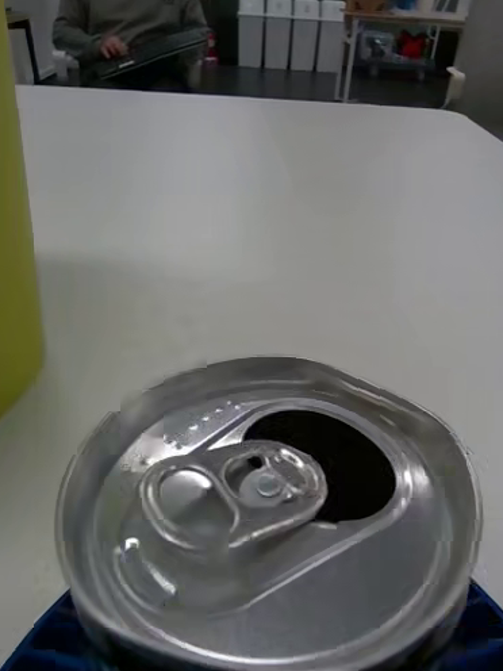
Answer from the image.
Operator: Camera distance of the surface at (195, 99), in cm?
Robot: Estimated at 77.9 centimetres.
Operator: depth of the surface at (475, 426)
In cm, please.
Robot: It's about 22.8 centimetres away.
Operator: is the surface at (318, 218) closer than 20 centimetres to the camera
Robot: Nope
Operator: The surface at (494, 246) is how far from the camera, in cm?
Robot: Roughly 39.5 centimetres.
Operator: How much farther away does the surface at (69, 104) sit than the surface at (327, 315), in cm?
Robot: Just about 41.4 centimetres.
Operator: How far away does the surface at (473, 245) sit from the point where this was shot, in cm?
Robot: Roughly 39.6 centimetres from the viewpoint.
